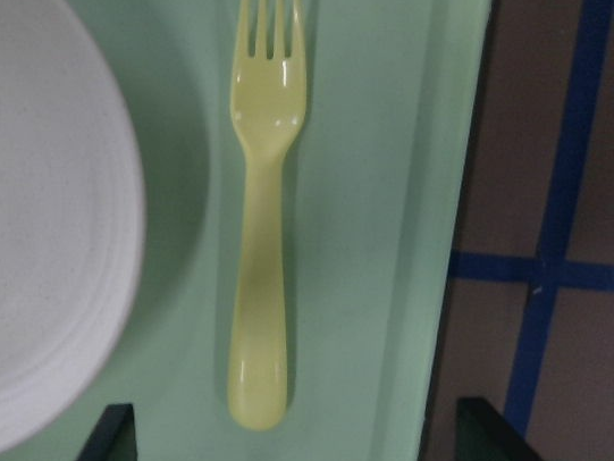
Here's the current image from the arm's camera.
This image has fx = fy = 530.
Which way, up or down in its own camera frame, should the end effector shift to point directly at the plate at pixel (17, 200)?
Up
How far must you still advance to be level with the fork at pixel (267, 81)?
31 millimetres
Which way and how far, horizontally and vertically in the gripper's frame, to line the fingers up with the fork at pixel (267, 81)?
7 millimetres left and 104 millimetres up
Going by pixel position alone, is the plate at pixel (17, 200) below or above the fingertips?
Above
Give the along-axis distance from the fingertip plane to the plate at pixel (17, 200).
40 millimetres
